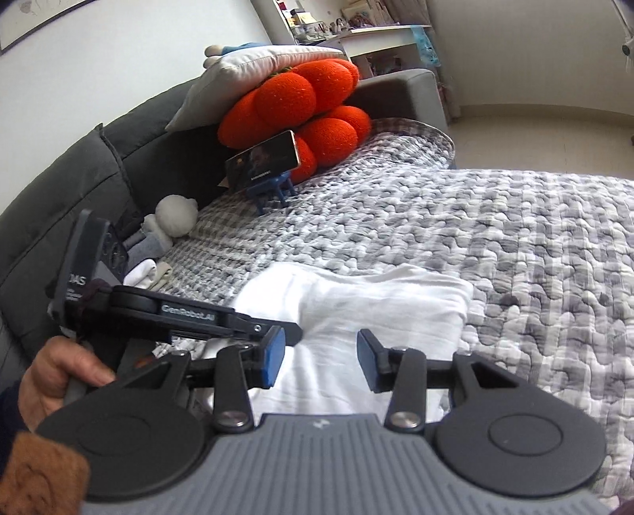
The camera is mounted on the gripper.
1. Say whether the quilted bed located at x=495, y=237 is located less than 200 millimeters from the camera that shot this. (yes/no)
no
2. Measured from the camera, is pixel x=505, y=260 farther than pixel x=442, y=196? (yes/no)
no
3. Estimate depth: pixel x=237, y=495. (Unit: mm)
35
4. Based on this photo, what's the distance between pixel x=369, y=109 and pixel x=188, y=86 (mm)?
629
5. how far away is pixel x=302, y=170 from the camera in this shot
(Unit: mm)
576
